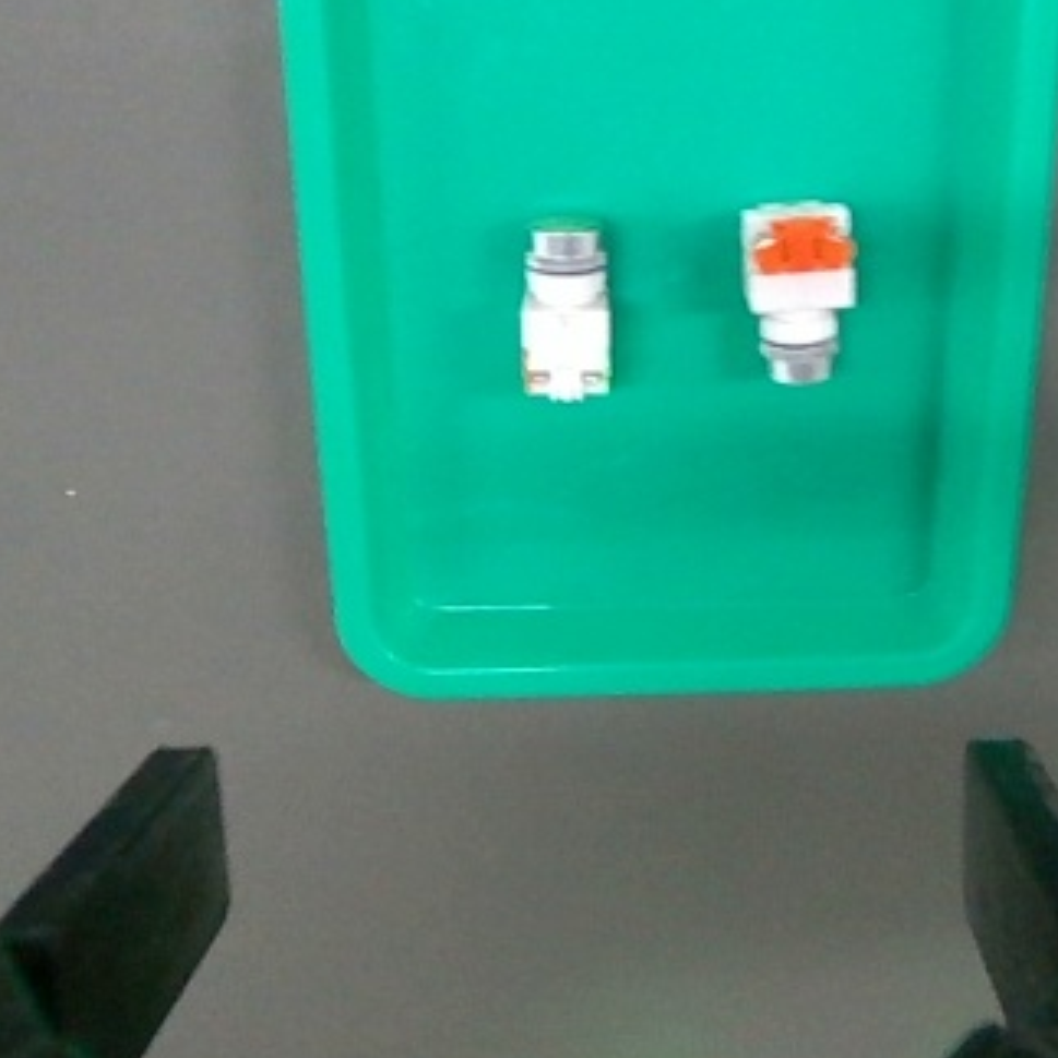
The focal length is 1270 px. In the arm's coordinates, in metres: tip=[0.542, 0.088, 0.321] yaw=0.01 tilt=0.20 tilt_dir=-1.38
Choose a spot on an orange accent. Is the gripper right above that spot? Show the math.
Orange accent: pixel (804, 244)
Where the gripper would land: (618, 269)
Offset right in the picture ≈ 0.066 m
Offset up in the picture ≈ 0.014 m
Picture right, in the arm's axes = (cos(yaw), sin(yaw)) = (cos(0.01), sin(0.01)) = (1.000, 0.010)
Picture up, in the arm's axes = (-sin(yaw), cos(yaw)) = (-0.010, 1.000)
Move = offset right × picture right + offset up × picture up = 0.066 × (1.000, 0.010) + 0.014 × (-0.010, 1.000) = (0.066, 0.015) m
New position = tip + move = (0.542, 0.088) + (0.066, 0.015) = (0.608, 0.103) m
Length of the move = √(0.066² + 0.015²) = 0.068 m
Lined up (within 0.02 m)? 0.068 ≥ 0.02, so no
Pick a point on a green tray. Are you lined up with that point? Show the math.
Green tray: pixel (650, 14)
Where the gripper would land: (618, 269)
Offset right in the picture ≈ 0.014 m
Offset up in the picture ≈ 0.094 m
Picture right, in the arm's axes = (cos(yaw), sin(yaw)) = (cos(0.01), sin(0.01)) = (1.000, 0.010)
Picture up, in the arm's axes = (-sin(yaw), cos(yaw)) = (-0.010, 1.000)
Move = offset right × picture right + offset up × picture up = 0.014 × (1.000, 0.010) + 0.094 × (-0.010, 1.000) = (0.013, 0.094) m
New position = tip + move = (0.542, 0.088) + (0.013, 0.094) = (0.555, 0.182) m
Length of the move = √(0.013² + 0.094²) = 0.095 m
Lined up (within 0.02 m)? 0.095 ≥ 0.02, so no
